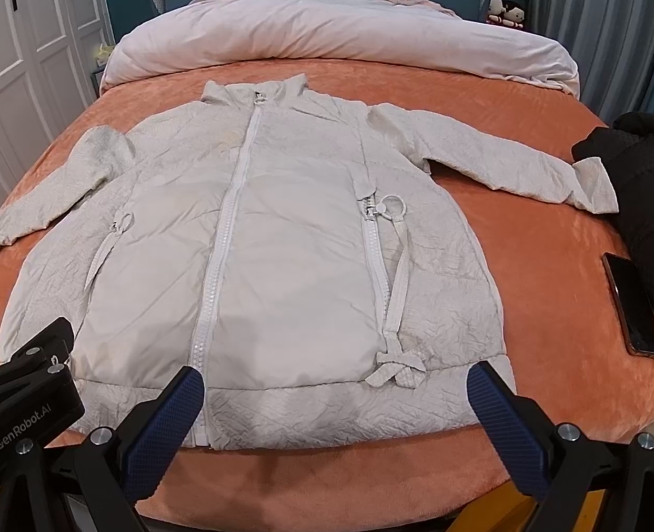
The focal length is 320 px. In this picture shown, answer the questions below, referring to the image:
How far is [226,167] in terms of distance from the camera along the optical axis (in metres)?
0.40

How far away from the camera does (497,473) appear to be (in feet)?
0.65

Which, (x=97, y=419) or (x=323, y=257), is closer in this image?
(x=97, y=419)

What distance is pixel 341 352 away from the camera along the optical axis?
223mm

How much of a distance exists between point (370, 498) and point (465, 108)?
2.412 feet

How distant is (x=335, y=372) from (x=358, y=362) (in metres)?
0.02

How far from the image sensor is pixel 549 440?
6.1cm

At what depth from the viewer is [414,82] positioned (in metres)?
0.71

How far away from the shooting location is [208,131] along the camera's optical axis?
47.9 cm

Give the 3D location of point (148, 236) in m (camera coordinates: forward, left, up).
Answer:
(0.307, 0.191, 0.032)

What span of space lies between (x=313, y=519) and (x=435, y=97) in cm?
78.5

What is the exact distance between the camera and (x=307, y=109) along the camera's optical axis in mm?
520

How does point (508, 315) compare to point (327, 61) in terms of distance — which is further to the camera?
point (327, 61)

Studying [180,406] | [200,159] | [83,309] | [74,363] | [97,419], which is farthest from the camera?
[200,159]

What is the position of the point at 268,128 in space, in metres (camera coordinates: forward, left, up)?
(0.485, 0.096, 0.223)

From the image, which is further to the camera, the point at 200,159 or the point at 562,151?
the point at 562,151

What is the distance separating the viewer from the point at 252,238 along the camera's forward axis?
0.30 metres

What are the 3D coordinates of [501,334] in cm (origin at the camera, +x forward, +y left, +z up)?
(23.2, -14.2, -5.5)

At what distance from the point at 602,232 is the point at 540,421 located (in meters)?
0.48

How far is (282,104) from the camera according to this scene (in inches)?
21.08

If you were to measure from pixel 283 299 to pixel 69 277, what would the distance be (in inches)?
9.89

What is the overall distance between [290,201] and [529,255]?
0.29 meters

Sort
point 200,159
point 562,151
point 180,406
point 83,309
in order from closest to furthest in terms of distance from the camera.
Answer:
point 180,406, point 83,309, point 200,159, point 562,151
